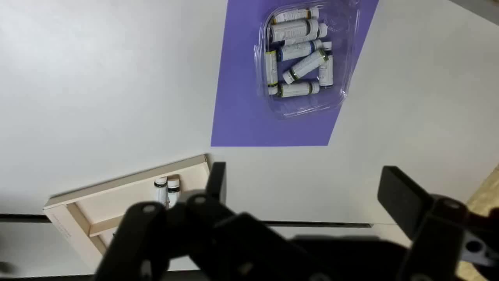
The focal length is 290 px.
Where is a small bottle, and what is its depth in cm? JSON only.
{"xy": [309, 63], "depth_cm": 48.5}
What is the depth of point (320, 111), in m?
0.570
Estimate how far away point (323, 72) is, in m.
0.505
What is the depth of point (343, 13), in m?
0.474
